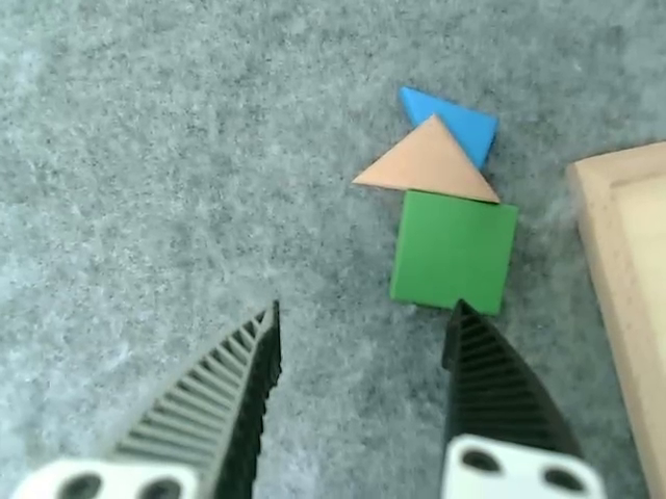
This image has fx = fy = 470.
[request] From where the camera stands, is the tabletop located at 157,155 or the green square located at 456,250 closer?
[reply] green square
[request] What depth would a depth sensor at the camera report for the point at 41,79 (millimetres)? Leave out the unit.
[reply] 160
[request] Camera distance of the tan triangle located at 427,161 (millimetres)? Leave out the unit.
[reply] 134
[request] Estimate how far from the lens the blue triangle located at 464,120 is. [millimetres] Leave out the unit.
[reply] 142
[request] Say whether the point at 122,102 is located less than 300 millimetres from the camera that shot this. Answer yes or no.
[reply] yes
